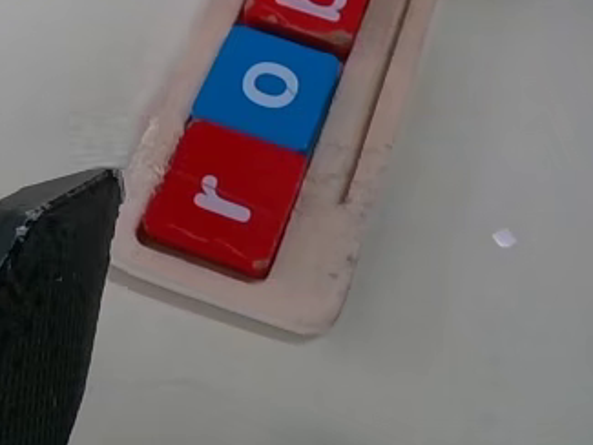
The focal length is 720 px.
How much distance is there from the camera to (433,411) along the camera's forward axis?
0.16 metres

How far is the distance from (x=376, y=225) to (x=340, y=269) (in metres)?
0.01

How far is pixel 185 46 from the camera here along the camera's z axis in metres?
0.19

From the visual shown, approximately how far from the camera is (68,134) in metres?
0.18

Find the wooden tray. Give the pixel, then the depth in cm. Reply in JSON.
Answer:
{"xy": [369, 201], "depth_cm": 17.6}

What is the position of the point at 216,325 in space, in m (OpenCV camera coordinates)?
(-0.018, 0.023, 0.166)

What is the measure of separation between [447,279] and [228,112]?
6.7cm

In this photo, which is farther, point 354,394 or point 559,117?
point 559,117

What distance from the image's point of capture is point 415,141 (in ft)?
0.61

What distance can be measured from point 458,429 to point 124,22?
13.4 centimetres

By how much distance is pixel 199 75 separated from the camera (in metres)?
0.18

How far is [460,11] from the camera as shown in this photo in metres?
0.20

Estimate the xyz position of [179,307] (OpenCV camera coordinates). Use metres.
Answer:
(-0.027, 0.019, 0.167)

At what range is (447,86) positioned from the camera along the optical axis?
19.3 centimetres

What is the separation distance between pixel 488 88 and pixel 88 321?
0.14 m

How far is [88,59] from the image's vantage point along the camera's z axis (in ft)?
0.62
